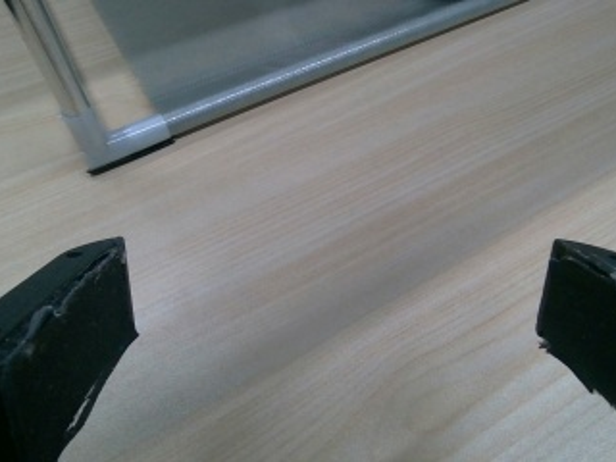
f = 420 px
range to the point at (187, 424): 11.8 cm
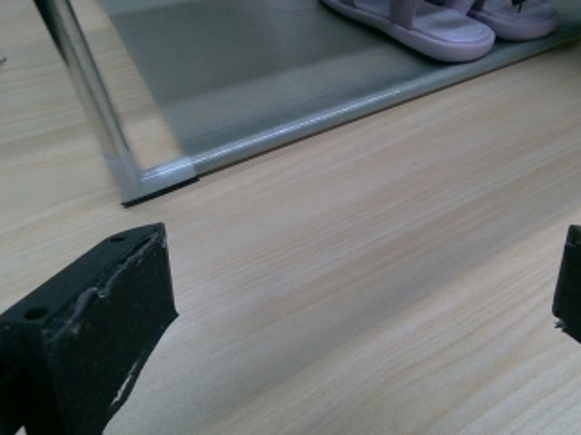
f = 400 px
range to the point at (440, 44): 24.1 cm
